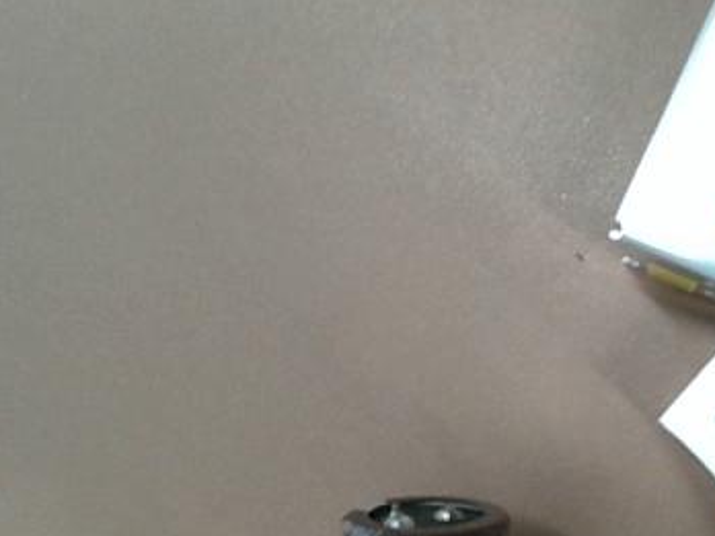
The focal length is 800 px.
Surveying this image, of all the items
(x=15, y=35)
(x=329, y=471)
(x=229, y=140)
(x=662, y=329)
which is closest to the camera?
(x=662, y=329)

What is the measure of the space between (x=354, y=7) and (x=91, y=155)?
7.9 centimetres

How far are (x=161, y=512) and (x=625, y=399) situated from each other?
12.0cm

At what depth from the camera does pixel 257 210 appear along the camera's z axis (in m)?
0.204

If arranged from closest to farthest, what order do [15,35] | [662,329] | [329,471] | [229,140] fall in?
[662,329] < [329,471] < [229,140] < [15,35]

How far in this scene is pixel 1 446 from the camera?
0.742 ft

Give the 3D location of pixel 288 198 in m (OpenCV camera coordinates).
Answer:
(-0.016, -0.016, 0.201)

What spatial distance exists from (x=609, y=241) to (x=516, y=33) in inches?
2.04

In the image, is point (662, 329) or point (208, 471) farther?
point (208, 471)

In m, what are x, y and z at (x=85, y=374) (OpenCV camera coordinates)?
(-0.070, 0.028, 0.218)

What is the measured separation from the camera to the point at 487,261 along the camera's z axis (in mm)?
180

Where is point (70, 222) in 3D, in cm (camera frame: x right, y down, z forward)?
(-7.4, -1.1, 22.5)

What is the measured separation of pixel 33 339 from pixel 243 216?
6.9 cm

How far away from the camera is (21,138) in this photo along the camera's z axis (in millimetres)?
234

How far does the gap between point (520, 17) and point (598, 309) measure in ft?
0.224

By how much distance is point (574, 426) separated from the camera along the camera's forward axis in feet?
0.551

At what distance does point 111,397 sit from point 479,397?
0.098m

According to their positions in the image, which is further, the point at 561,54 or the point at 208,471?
the point at 208,471

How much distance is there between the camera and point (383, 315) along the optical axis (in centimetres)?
18.8

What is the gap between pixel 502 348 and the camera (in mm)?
176

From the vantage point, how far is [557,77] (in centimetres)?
17.9

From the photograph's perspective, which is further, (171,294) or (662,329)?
(171,294)

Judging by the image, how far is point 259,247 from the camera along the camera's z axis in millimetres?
203
